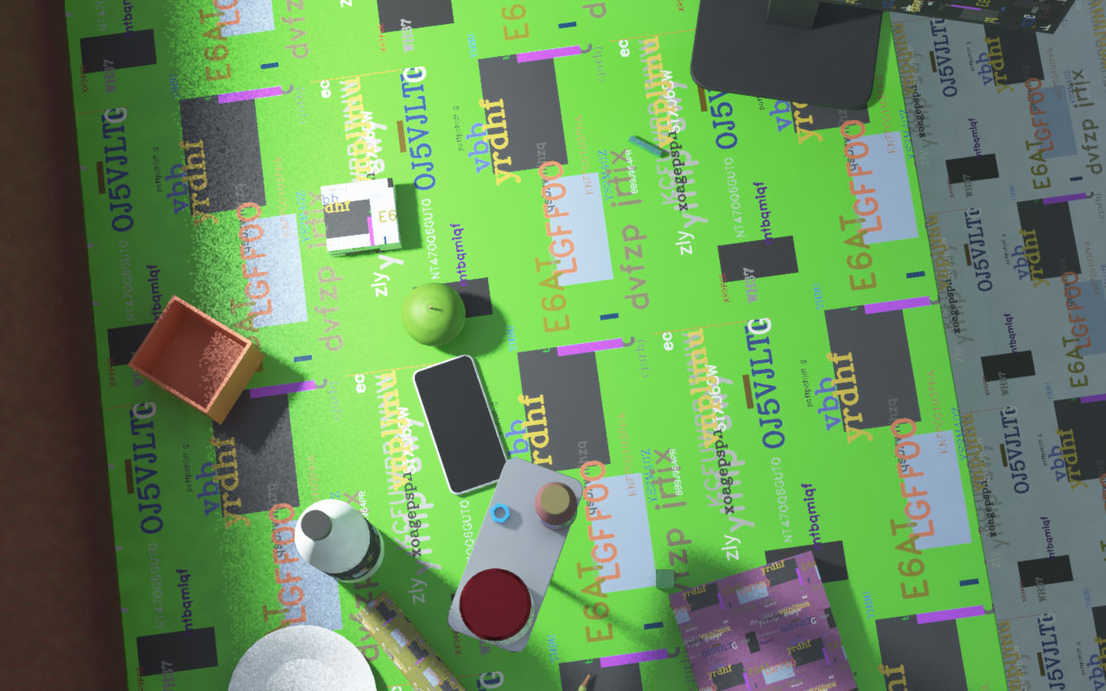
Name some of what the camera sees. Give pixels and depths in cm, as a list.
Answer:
- phone (460, 424): 232.2 cm
- bottle (556, 506): 205.2 cm

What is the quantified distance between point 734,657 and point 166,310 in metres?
0.76

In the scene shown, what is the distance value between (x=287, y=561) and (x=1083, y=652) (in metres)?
1.47

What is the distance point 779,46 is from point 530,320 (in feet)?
1.47

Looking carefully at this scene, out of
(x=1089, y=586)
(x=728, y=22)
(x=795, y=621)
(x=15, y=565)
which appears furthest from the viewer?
(x=1089, y=586)

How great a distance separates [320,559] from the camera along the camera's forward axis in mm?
2096

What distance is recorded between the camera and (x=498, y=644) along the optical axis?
211.8cm

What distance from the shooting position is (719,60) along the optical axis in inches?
94.31

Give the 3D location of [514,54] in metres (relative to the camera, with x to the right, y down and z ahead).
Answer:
(-0.047, -0.352, 2.413)

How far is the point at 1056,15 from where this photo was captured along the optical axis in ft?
7.25

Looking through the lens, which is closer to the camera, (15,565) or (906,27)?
(15,565)

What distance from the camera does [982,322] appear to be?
3.29 metres

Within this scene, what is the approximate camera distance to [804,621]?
225.4 centimetres

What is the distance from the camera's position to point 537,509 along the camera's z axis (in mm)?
2079

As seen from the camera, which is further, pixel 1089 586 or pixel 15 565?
pixel 1089 586

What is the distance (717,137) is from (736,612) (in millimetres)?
567

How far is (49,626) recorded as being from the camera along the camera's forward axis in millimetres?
2098

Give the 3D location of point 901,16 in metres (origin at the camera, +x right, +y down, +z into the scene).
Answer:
(0.593, -0.559, 3.388)
